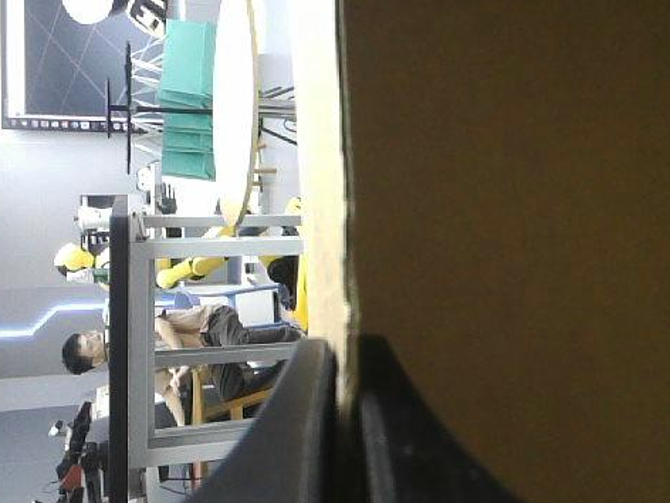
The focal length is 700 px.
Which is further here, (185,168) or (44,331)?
(44,331)

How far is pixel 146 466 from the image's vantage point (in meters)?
2.159

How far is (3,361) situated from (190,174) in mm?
2926

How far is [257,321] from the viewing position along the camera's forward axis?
4776mm

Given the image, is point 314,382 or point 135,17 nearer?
point 314,382

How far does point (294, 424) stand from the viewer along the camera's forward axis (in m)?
0.088

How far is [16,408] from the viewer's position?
5.444m

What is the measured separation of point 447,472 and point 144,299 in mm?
2051

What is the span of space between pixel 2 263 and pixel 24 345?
0.645m

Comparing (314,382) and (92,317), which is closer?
(314,382)

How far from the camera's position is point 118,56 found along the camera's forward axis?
5.214 metres

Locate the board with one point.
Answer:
(557, 182)

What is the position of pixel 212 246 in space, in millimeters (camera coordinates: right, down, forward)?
(-356, -15, 2038)

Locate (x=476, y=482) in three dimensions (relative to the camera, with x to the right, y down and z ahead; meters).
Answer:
(0.015, 0.024, 0.076)

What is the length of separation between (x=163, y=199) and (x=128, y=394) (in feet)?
5.419

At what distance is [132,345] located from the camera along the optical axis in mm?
2051

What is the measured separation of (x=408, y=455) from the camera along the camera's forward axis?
0.082 m

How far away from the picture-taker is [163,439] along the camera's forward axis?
2348mm
